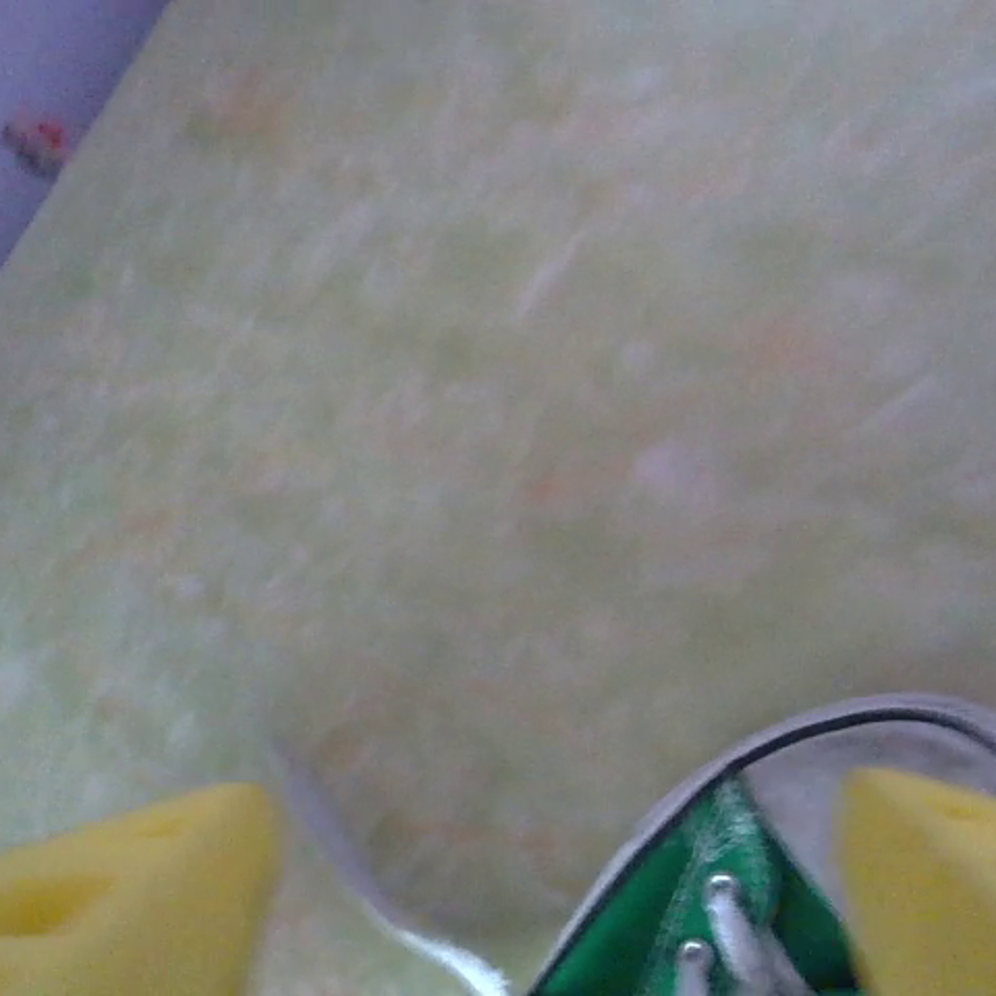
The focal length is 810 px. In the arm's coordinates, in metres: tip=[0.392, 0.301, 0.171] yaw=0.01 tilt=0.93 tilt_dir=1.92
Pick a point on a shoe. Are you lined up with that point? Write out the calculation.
Shoe: pixel (725, 901)
Where the gripper would land if lowered vertically: (759, 834)
Offset right in the image ≈ -0.009 m
Offset up in the image ≈ -0.015 m
Image right, in the arm's axes = (cos(yaw), sin(yaw)) = (cos(0.01), sin(0.01)) = (1.000, 0.010)
Image up, in the arm's axes = (-sin(yaw), cos(yaw)) = (-0.010, 1.000)
Move = offset right * image right + offset up * image up = -0.009 * (1.000, 0.010) + (-0.015) * (-0.010, 1.000) = (-0.009, -0.015) m
New position = tip + move = (0.392, 0.301) + (-0.009, -0.015) = (0.383, 0.286) m
Distance to move = sqrt((-0.009)^2 + (-0.015)^2) = 0.017 m
Lined up (within 0.02 m)? 0.017 < 0.02, so yes
